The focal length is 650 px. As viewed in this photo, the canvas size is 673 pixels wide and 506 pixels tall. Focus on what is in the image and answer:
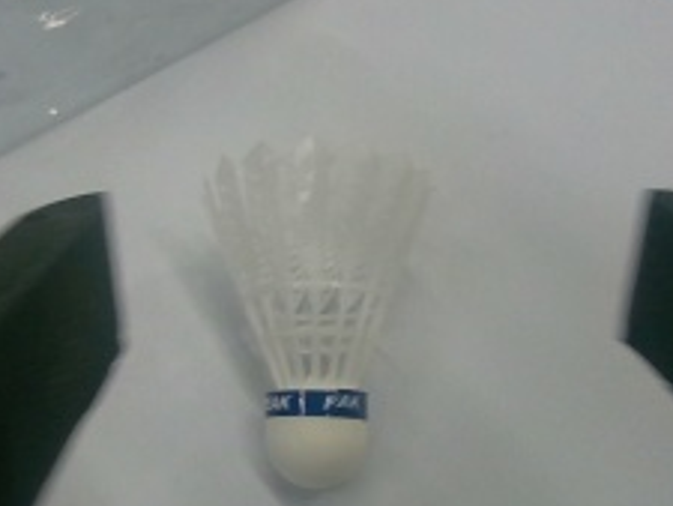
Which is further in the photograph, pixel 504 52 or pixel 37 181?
pixel 504 52

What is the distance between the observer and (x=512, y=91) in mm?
256

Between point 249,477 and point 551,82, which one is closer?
point 249,477

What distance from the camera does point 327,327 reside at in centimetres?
18.2

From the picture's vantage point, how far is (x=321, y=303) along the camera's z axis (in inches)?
7.37

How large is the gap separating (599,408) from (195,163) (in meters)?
0.151

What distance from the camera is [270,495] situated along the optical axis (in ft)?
0.552

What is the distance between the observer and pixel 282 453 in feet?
0.538

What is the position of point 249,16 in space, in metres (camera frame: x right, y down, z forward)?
(-0.037, -0.100, 0.273)

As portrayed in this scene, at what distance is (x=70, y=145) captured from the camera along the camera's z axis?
23.0 cm

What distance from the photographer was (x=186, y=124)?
0.238 m

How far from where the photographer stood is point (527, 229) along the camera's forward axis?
8.62 inches

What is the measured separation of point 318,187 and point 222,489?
0.327 ft

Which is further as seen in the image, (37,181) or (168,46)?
(168,46)

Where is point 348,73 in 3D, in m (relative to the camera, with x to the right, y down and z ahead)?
(0.005, -0.071, 0.256)

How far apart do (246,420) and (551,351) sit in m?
0.091

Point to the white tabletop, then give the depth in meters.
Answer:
(533, 139), 0.242 meters

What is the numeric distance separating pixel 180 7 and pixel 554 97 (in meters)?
0.159
